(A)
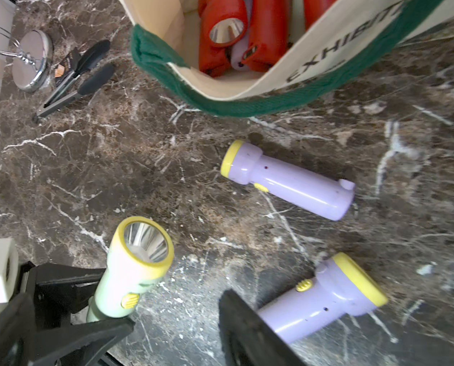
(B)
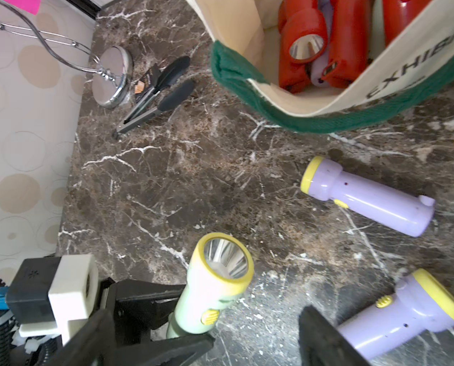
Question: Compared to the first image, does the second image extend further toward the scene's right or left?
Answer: left

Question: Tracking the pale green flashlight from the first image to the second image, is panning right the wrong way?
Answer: no

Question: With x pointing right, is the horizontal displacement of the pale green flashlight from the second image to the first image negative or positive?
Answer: negative

